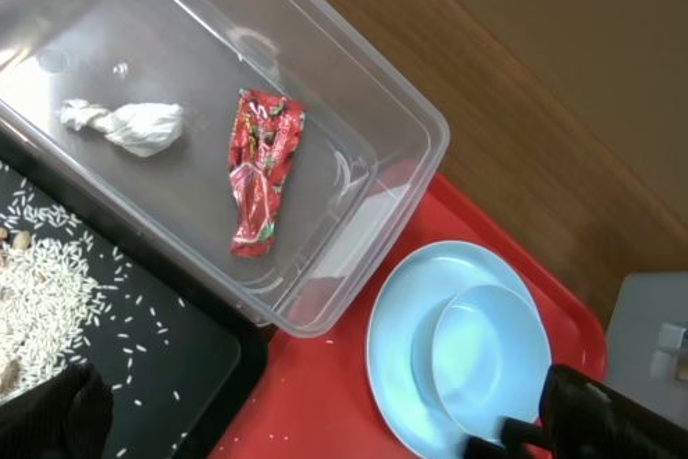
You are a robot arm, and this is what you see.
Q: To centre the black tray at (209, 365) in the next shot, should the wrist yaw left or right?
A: left
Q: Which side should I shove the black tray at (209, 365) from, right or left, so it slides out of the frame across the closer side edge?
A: right
